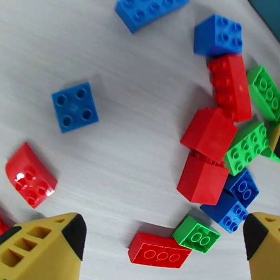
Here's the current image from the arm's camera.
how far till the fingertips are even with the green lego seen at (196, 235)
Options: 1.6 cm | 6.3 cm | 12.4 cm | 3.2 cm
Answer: 6.3 cm
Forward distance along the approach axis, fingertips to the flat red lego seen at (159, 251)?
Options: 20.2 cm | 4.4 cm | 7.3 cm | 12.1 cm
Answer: 4.4 cm
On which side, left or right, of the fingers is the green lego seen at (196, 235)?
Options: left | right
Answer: right
